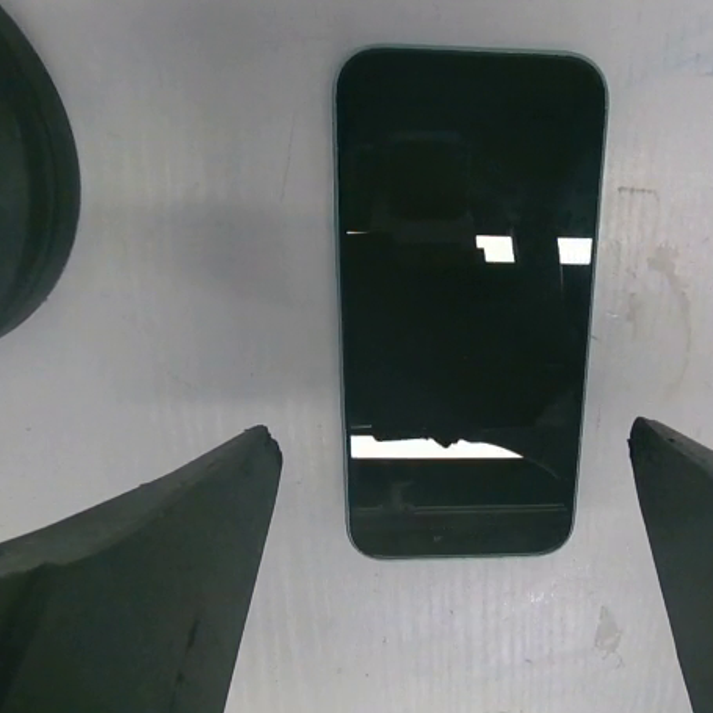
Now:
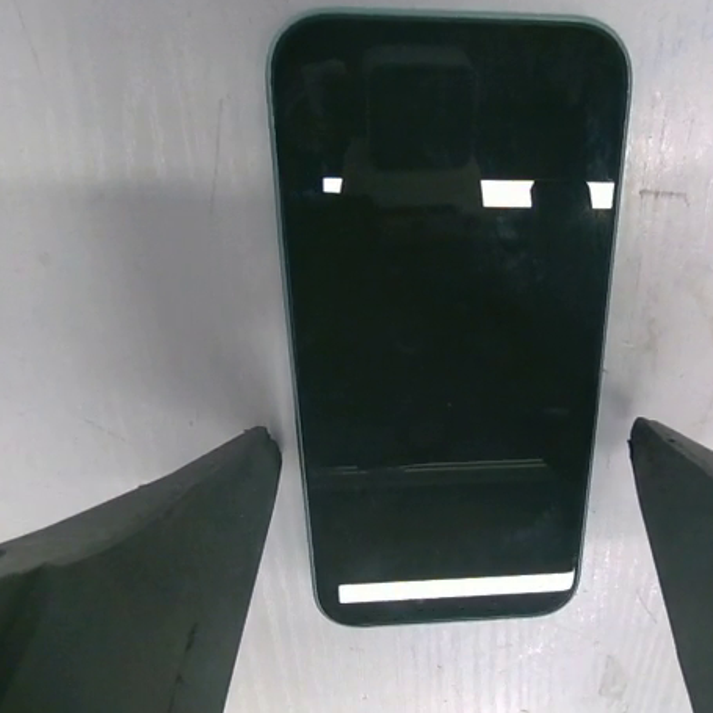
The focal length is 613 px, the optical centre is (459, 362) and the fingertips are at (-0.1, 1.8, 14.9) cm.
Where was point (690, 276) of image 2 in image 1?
[661, 258]
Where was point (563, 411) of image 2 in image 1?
[558, 366]
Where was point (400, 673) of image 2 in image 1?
[416, 616]
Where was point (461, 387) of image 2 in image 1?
[474, 345]
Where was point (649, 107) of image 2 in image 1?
[624, 122]
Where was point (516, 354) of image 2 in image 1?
[519, 318]
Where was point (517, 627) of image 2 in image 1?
[521, 574]
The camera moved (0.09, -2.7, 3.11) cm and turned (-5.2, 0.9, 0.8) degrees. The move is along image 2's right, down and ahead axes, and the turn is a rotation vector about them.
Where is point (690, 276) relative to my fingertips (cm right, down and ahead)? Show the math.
Same point in image 1: (661, 258)
Lens distortion: small
Corrected for the turn = (661, 258) rotated by (5.2, -0.9, -0.8) degrees = (652, 198)
Parallax in y = 198 - 276 = -78 px
Pixels from centre = 198 - 362 = -164 px
Depth = (focal length · move down - pixels from centre · move ahead) / parallax = (613 · (-2.7) - (-164) · 3.11) / (-78) = (-1655.1 - (-510.04)) / (-78) = -1145.06 / (-78) = 14.7 cm
Right of the camera = (x - centre x) · depth / focal length = (690 - 459) · 14.7 / 613 = 5.5 cm
Down from the camera = (y - centre y) · depth / focal length = (276 - 362) · 14.7 / 613 = -2.1 cm
Offset = (right, down, depth) - fingertips = (5.5, -2.1, 14.7) - (-0.1, 1.8, 14.9) = (5.6, -3.9, -0.2) cm
Between the fingers? no
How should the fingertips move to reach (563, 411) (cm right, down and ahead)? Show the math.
Same point in image 1: (558, 366)
Lens distortion: small
Corrected for the turn = (558, 366) rotated by (5.2, -0.9, -0.8) degrees = (548, 309)
Parallax in y = 309 - 411 = -102 px
Pixels from centre = 309 - 362 = -53 px
Depth = (focal length · move down - pixels from centre · move ahead) / parallax = (613 · (-2.7) - (-53) · 3.11) / (-102) = (-1655.1 - (-164.83)) / (-102) = -1490.27 / (-102) = 14.6 cm
Right of the camera = (x - centre x) · depth / focal length = (563 - 459) · 14.6 / 613 = 2.5 cm
Down from the camera = (y - centre y) · depth / focal length = (411 - 362) · 14.6 / 613 = 1.2 cm
Offset = (right, down, depth) - fingertips = (2.5, 1.2, 14.6) - (-0.1, 1.8, 14.9) = (2.6, -0.6, -0.3) cm
Between the fingers? maybe
